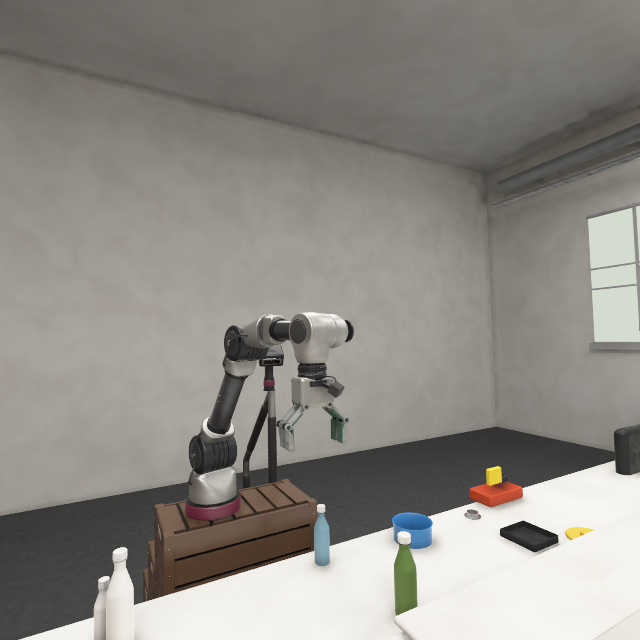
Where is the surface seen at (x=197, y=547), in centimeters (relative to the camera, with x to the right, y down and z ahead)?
(-36.7, 68.1, 119.8)

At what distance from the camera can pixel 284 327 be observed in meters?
1.022

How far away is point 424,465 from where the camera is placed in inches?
173.87

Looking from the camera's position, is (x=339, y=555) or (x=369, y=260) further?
(x=369, y=260)

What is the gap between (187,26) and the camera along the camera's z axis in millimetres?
3278

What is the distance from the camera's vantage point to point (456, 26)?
3.340 meters

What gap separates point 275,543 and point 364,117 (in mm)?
4635

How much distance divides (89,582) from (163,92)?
4297 mm

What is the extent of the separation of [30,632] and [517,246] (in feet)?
21.084

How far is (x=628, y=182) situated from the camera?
183.15 inches

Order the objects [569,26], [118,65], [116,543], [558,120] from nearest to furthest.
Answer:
[116,543], [569,26], [118,65], [558,120]

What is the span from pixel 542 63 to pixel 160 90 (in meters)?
3.772

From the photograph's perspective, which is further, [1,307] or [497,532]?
[1,307]

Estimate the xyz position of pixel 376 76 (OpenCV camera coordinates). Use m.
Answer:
(0.559, -2.408, 3.957)

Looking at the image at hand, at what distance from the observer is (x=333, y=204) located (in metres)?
5.045

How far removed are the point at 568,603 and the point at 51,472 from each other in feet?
13.243

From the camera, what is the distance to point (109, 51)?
11.611 feet

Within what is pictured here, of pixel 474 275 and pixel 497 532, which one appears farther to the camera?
pixel 474 275

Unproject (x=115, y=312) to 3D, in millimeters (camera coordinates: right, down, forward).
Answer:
(-1959, -72, 3832)

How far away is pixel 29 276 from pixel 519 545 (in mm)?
4067

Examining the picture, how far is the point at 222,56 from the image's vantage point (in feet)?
11.916

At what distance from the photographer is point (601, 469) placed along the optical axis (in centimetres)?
187.4

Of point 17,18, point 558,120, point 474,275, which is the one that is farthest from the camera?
point 474,275
